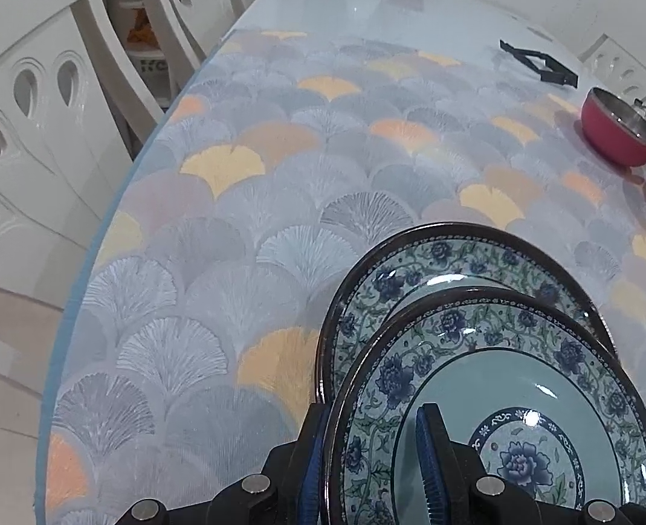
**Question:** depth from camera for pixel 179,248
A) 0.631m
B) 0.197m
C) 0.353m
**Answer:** B

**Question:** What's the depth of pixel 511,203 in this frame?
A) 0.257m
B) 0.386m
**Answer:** A

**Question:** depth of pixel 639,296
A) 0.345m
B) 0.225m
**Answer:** B

